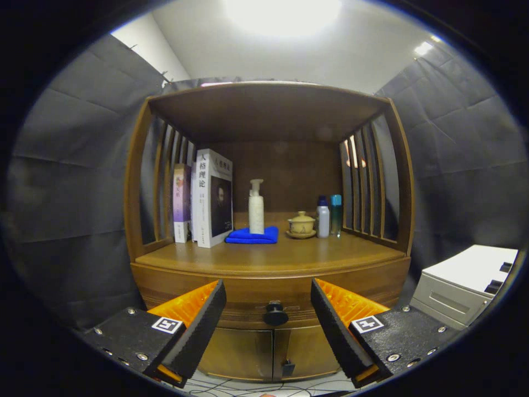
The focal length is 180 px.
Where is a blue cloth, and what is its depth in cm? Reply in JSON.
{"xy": [241, 236], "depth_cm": 50.5}
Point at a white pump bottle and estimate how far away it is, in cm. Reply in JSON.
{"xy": [255, 205], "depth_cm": 59.2}
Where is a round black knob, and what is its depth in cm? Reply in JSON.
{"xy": [275, 317], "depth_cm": 21.8}
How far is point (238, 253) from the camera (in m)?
0.385
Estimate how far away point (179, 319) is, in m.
0.076
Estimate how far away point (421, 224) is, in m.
0.800
